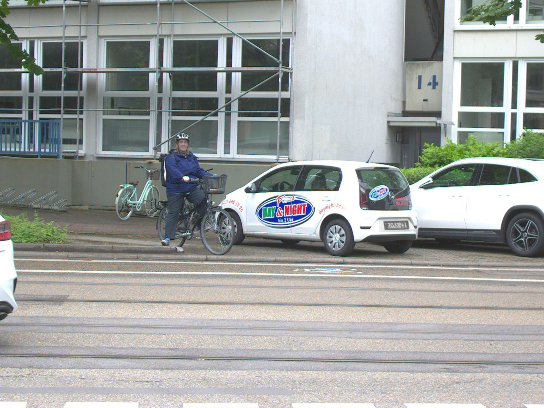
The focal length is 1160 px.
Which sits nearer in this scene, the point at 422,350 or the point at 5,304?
the point at 5,304

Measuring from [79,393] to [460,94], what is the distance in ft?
85.1

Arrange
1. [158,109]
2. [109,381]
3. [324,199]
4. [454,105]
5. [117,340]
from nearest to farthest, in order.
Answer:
[109,381] → [117,340] → [324,199] → [158,109] → [454,105]

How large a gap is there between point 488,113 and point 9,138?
14856 mm

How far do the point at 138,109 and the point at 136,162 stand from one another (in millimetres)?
3164

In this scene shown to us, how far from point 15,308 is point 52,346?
3.18 ft

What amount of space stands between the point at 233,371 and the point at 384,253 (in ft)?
35.6

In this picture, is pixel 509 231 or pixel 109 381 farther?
pixel 509 231

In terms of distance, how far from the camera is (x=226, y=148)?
2750 cm

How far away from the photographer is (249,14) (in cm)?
2715

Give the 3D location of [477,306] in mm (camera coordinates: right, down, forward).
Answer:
(2126, 1055, 12110)

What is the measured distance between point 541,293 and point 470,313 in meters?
2.23

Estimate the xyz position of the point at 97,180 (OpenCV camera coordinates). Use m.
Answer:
(-4.13, -0.55, 27.57)

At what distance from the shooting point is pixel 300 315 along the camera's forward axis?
36.8 ft

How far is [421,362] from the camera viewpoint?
8.93 m

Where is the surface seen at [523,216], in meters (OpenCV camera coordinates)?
(4.03, 0.20, 18.74)

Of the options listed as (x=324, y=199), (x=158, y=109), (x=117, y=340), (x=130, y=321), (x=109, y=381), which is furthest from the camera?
(x=158, y=109)

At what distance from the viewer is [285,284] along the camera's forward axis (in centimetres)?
1365

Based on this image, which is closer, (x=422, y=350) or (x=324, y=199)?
(x=422, y=350)

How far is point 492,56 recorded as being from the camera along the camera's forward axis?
32028 millimetres

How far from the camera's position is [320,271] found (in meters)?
15.6

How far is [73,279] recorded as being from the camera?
13.6 metres

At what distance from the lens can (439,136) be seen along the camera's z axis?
110 feet
